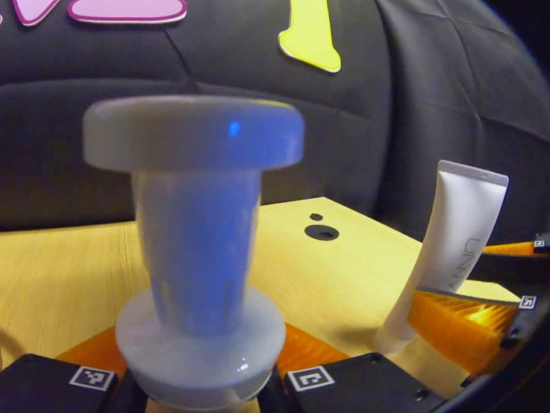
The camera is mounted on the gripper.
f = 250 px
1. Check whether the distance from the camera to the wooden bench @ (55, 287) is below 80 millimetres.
no
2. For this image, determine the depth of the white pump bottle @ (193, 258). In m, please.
0.055 metres, roughly.
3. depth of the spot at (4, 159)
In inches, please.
6.7 inches, roughly.
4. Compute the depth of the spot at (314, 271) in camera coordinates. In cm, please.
30.4 centimetres from the camera.
